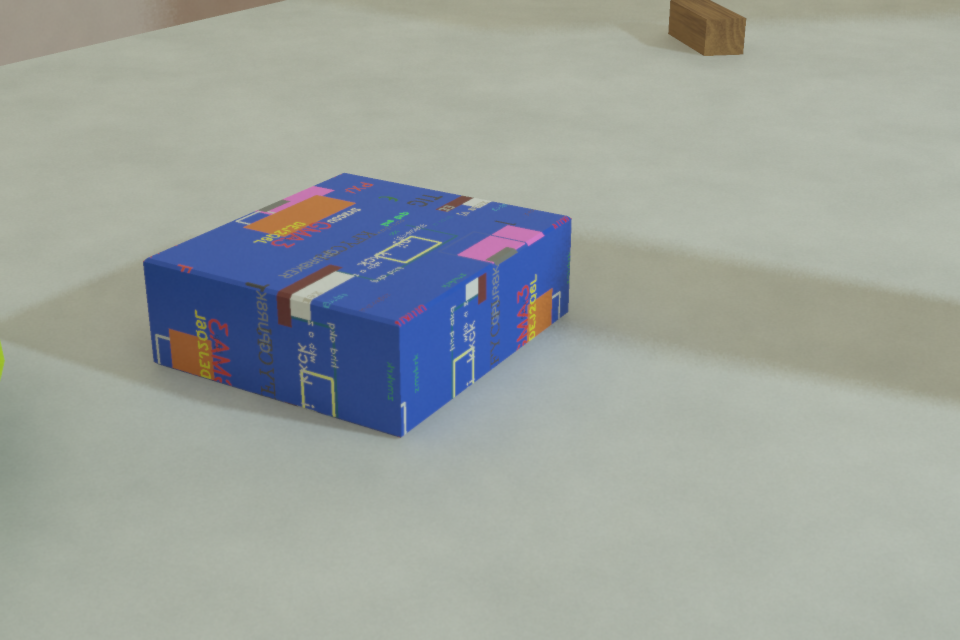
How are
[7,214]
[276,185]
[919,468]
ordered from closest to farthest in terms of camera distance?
[919,468], [7,214], [276,185]

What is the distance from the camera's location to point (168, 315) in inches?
11.69

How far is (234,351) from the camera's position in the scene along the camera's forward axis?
0.290 metres

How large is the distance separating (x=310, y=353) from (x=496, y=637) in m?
0.088

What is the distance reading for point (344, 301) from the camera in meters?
0.272

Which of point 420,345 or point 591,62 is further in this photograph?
point 591,62

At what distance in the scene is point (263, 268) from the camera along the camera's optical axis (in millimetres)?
289

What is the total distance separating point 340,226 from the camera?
0.315 m

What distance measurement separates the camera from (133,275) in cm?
35.7

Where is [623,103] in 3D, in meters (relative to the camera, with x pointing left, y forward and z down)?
(-0.059, 0.534, -0.090)

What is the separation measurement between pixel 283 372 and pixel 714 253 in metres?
0.148

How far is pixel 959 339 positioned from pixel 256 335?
0.173m

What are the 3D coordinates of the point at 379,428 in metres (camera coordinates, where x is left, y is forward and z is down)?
(0.021, 0.275, 0.023)

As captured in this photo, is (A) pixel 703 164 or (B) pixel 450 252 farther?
(A) pixel 703 164

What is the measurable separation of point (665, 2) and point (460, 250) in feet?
1.613

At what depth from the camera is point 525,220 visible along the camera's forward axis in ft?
1.048

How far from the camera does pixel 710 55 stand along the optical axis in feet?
2.027
